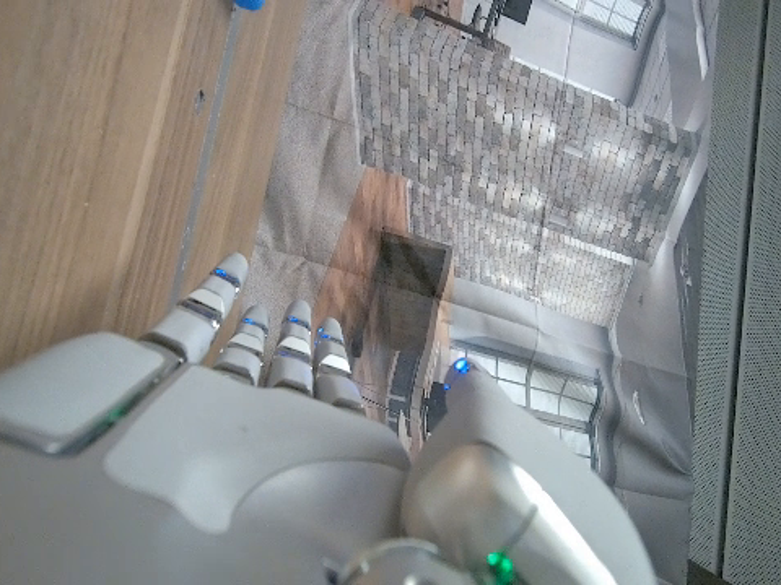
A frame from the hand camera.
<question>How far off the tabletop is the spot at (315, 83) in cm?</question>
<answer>3.5 centimeters</answer>
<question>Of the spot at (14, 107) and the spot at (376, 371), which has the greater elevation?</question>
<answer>the spot at (376, 371)</answer>
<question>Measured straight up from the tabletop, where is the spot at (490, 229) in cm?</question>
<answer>37.5 centimeters</answer>
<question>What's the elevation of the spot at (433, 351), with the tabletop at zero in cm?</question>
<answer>30.5 centimeters</answer>
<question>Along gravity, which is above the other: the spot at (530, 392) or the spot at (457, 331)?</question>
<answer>the spot at (530, 392)</answer>
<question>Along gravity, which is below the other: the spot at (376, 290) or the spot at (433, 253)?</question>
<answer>the spot at (376, 290)</answer>
